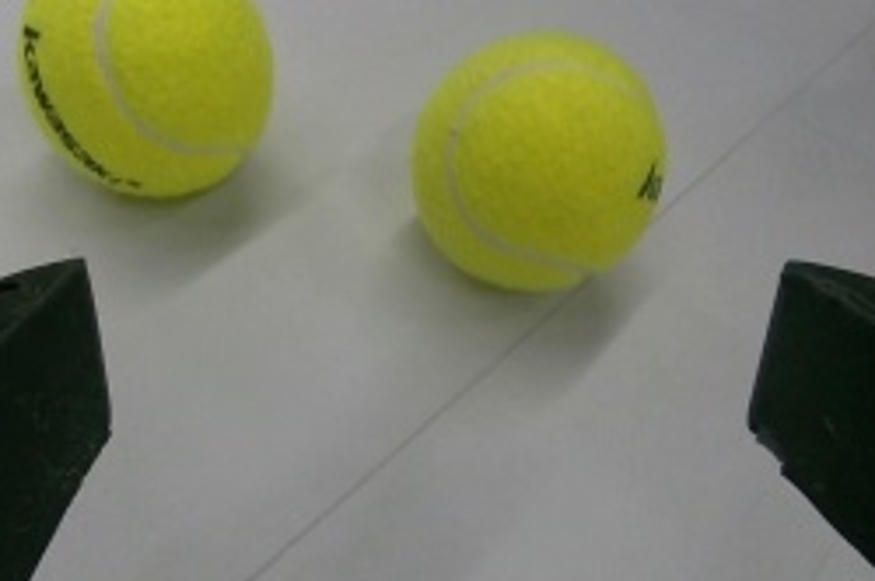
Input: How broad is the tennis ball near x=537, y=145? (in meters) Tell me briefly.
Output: From the image, the width of the tennis ball near x=537, y=145 is estimated at 0.061 m.
